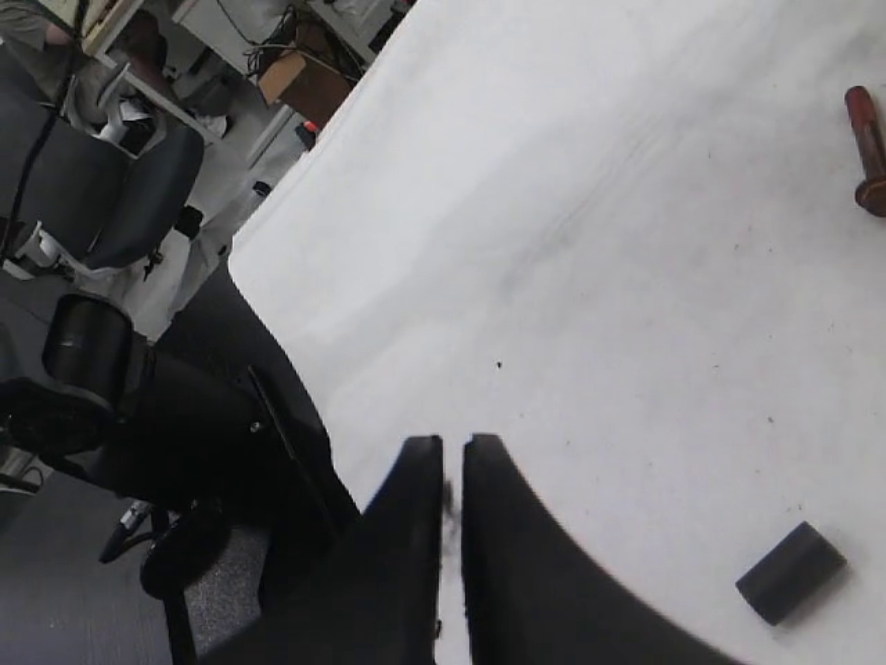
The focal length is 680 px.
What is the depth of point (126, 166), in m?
2.630
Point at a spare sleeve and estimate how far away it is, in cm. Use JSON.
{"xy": [791, 572], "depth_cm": 23.2}
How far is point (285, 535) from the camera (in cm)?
43.1
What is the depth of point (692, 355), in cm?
31.0
